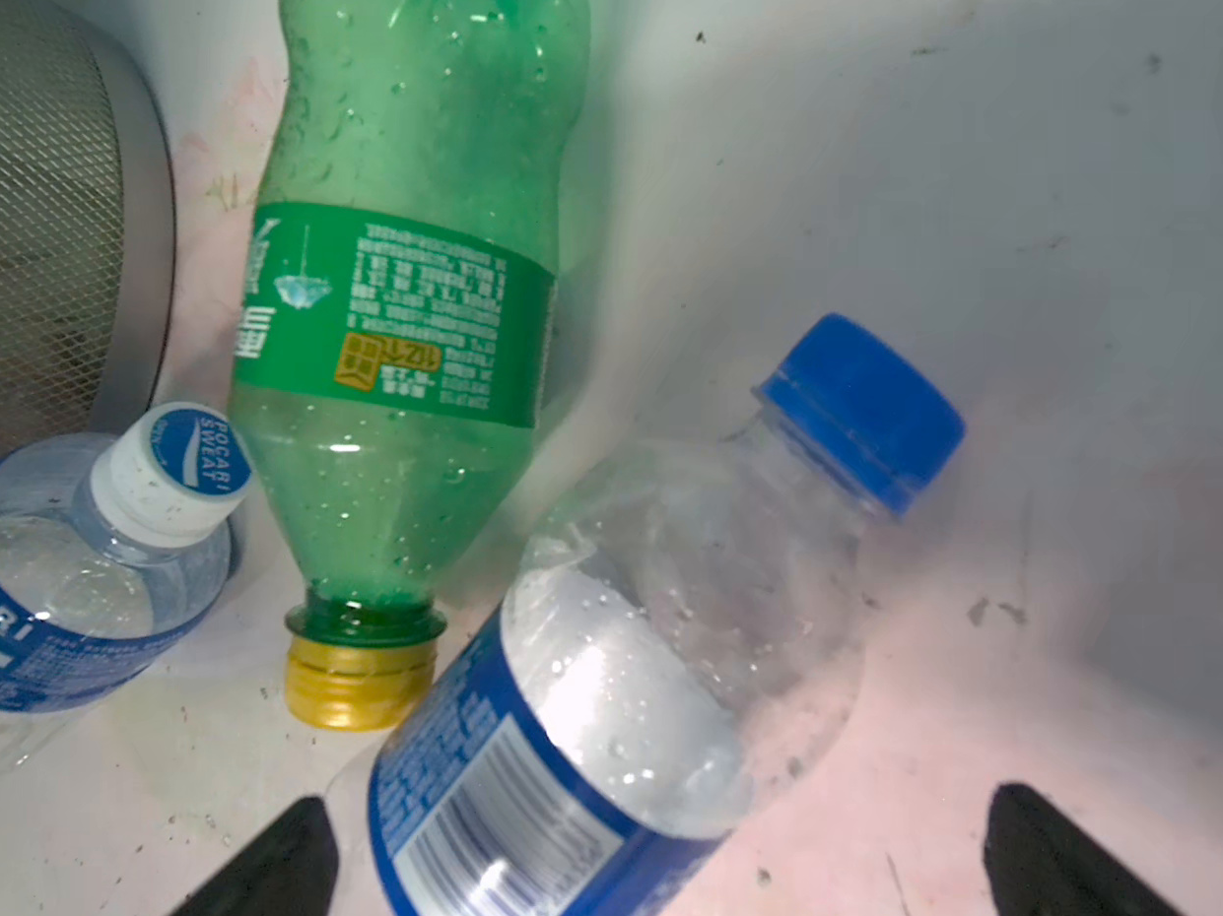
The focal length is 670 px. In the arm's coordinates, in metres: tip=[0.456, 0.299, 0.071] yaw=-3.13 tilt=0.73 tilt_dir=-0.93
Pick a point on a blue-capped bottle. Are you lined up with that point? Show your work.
Blue-capped bottle: pixel (614, 749)
Going straight down, the gripper lands at: (652, 821)
Error right in the picture ≈ -0.005 m
Error up in the picture ≈ 0.009 m
Picture right, in the arm's axes = (cos(yaw), sin(yaw)) = (cos(-3.13), sin(-3.13)) = (-1.000, -0.012)
Picture up, in the arm's axes = (-sin(yaw), cos(yaw)) = (0.012, -1.000)
Move = error right * picture right + error up * picture up = -0.005 * (-1.000, -0.012) + 0.009 * (0.012, -1.000) = (0.005, -0.009) m
New position = tip + move = (0.456, 0.299) + (0.005, -0.009) = (0.461, 0.290) m
Distance to move = sqrt(0.005^2 + (-0.009)^2) = 0.010 m
Lined up (within 0.02 m)? 0.010 < 0.02, so yes
